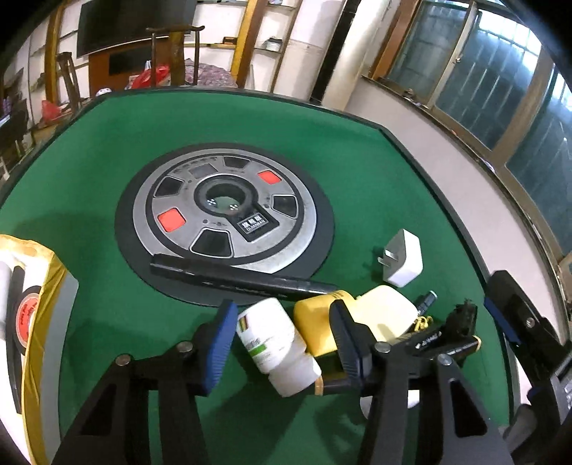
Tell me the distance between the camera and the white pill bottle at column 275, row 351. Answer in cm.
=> 11.4 cm
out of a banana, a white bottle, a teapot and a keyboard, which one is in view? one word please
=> bottle
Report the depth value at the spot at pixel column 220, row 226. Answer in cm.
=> 19.1 cm
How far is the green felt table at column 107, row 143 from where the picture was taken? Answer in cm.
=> 23.0 cm
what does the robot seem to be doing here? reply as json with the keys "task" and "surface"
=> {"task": "picking up an item from a pile of small objects", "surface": "green table"}
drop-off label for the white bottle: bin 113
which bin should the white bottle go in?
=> bin 113
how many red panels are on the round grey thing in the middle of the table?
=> two red panels
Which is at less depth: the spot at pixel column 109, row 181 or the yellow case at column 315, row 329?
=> The yellow case at column 315, row 329
